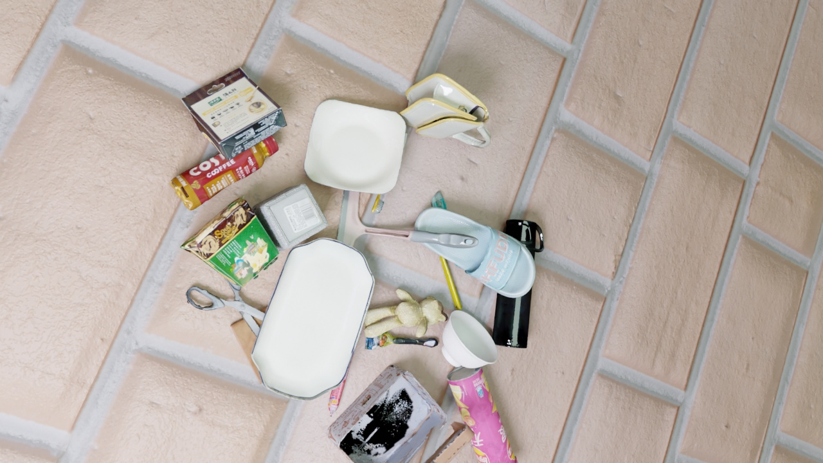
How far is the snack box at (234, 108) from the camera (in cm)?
94.3
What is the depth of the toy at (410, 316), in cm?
105.6
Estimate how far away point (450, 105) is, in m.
1.014
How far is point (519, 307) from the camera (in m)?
1.110
